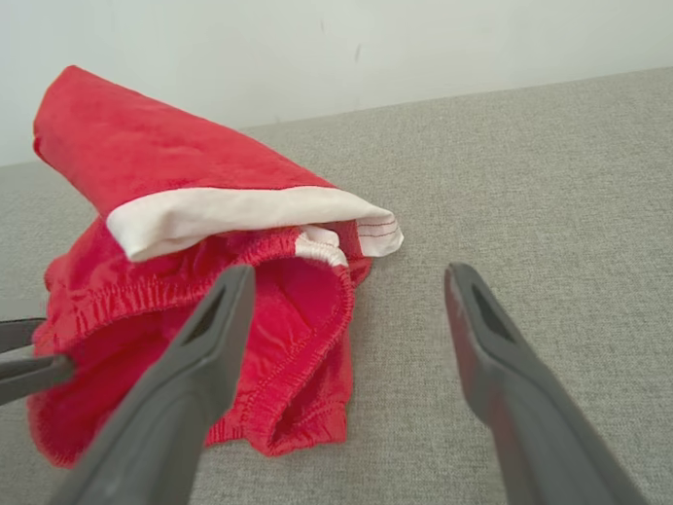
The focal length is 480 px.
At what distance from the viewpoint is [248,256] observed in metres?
0.187

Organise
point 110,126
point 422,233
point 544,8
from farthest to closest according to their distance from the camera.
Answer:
point 544,8, point 422,233, point 110,126

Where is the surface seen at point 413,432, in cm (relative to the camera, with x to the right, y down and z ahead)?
(3.1, 7.1, 19.2)

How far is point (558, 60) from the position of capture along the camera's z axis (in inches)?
19.71

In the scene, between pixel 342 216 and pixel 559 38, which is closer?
pixel 342 216

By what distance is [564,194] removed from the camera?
265mm

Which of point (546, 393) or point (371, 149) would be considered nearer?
point (546, 393)

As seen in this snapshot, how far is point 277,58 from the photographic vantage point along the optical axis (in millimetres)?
547

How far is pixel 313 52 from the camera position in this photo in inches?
21.07

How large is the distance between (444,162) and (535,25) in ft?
0.928

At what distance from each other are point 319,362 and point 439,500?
6.6 cm

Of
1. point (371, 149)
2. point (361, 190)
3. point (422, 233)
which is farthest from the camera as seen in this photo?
point (371, 149)

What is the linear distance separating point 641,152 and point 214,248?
25.8 centimetres

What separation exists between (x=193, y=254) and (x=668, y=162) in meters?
0.269

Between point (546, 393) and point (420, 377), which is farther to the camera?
point (420, 377)

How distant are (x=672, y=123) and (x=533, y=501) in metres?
0.325

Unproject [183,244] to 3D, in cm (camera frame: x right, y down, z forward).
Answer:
(-5.7, -0.3, 18.1)

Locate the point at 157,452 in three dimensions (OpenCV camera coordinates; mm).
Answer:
(-25, 28, 68)

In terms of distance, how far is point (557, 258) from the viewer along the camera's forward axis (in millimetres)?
233

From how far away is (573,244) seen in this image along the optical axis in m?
0.237

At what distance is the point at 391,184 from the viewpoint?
307 mm

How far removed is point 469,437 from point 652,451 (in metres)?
0.064

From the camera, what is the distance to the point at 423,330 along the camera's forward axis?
0.727 ft
